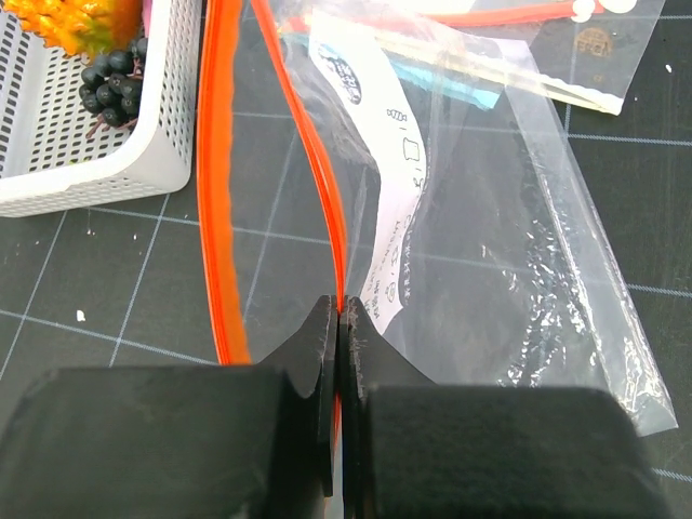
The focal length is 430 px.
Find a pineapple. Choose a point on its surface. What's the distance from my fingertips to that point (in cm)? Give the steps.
Where the fingertips would meet: at (339, 310), depth: about 14.9 cm
Pineapple: at (92, 27), depth: about 36.8 cm
Forward = object depth - fingertip depth = 36.8 - 14.9 = 21.9 cm
Right of the fingertips: about -22.1 cm
Down from the fingertips: about -22.1 cm
Straight-line distance = sqrt(forward^2 + right^2 + down^2) = sqrt(21.9^2 + (-22.1)^2 + (-22.1)^2) = 38.2 cm
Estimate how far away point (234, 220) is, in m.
0.350
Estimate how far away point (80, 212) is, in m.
0.387
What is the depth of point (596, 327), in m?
0.266
